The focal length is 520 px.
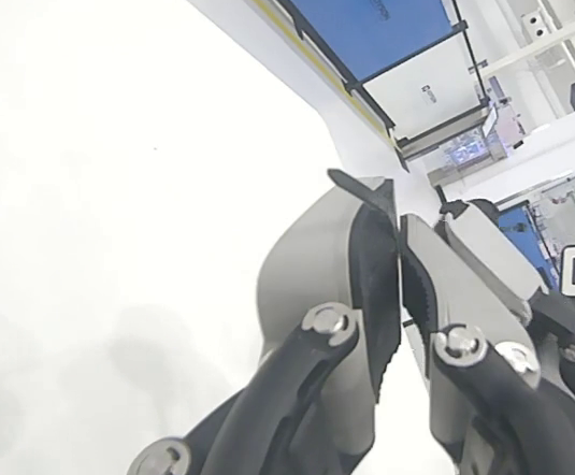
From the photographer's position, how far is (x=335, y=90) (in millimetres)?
3254

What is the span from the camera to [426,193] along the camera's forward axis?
13.737 ft

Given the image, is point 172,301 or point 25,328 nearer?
point 25,328

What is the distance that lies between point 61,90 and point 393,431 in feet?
1.44

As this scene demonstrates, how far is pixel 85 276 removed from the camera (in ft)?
0.96

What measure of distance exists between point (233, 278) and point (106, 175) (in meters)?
0.12

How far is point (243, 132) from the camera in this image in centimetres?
52.4

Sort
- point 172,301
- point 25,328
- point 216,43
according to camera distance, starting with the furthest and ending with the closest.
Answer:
point 216,43, point 172,301, point 25,328

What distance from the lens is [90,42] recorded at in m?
0.38

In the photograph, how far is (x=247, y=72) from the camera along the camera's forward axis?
1.928 feet

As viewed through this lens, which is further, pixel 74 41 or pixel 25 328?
pixel 74 41

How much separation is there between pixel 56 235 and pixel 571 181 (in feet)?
13.30

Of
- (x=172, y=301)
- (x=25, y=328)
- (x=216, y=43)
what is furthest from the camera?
(x=216, y=43)

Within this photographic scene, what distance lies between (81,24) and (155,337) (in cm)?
23.0

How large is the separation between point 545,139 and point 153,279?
3.86 meters

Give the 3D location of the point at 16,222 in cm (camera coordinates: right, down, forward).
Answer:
(-12.9, -0.8, 27.4)

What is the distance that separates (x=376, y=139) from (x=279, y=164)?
10.894 feet

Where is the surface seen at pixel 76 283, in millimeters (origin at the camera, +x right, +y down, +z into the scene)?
(-108, 23, 288)

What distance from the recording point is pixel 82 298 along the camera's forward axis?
0.29 metres

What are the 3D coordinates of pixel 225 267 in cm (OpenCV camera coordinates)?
(-4.6, 2.3, 40.5)

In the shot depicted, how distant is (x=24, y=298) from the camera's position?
0.858 ft

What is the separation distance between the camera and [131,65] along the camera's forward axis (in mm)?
407
